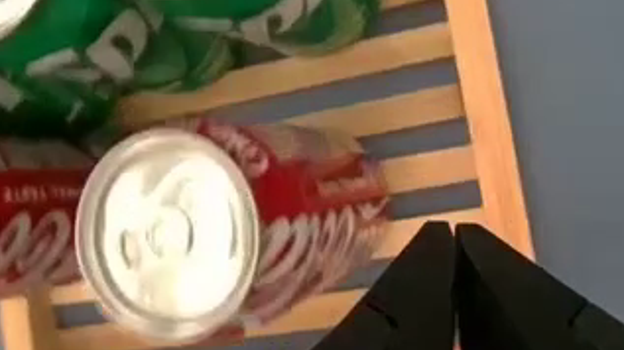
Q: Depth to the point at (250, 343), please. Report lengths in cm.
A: Approximately 30.0 cm
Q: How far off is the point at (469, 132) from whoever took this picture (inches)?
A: Approximately 10.5 in
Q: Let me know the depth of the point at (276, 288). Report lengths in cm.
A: Approximately 18.0 cm
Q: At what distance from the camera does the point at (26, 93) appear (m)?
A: Approximately 0.254 m
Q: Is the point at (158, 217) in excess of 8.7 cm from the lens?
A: Yes
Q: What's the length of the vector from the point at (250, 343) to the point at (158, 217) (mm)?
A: Approximately 141 mm
